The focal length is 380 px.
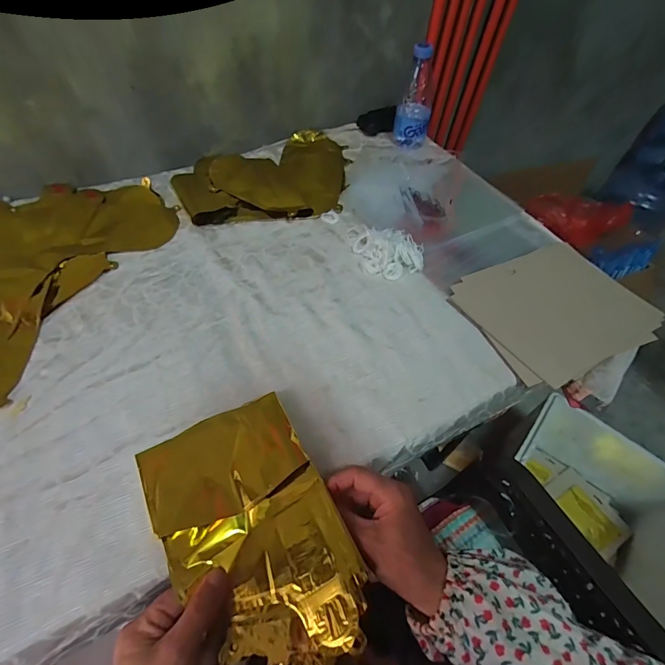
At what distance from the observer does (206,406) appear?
39.4 cm

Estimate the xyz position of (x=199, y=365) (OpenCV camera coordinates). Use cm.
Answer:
(-15.1, 3.7, 42.6)

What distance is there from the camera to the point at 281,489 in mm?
324

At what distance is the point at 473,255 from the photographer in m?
0.561

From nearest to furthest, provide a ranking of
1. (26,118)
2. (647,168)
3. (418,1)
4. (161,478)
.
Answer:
(161,478) → (26,118) → (418,1) → (647,168)

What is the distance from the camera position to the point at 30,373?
0.407 metres

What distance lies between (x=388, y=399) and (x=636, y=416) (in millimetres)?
1288

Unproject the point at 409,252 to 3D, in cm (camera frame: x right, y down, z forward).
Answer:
(10.8, -11.2, 52.5)

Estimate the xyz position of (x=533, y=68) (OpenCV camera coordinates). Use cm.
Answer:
(55.9, -73.5, 104.6)

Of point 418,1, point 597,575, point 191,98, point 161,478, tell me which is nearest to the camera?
point 161,478

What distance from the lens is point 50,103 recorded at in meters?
0.518

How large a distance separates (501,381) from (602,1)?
3.749 ft

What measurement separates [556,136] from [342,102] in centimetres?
90.5

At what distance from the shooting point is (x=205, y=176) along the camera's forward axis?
0.631 meters

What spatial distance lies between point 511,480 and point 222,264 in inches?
18.90

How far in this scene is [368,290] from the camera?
512 millimetres

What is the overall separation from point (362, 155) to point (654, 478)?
3.227ft

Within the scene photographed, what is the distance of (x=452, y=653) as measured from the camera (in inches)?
10.64

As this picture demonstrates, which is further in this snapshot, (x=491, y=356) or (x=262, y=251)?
(x=262, y=251)

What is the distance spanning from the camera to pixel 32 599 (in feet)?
0.908

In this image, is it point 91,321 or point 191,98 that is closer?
point 91,321

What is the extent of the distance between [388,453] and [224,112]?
0.612 m

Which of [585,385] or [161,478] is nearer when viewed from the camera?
[161,478]
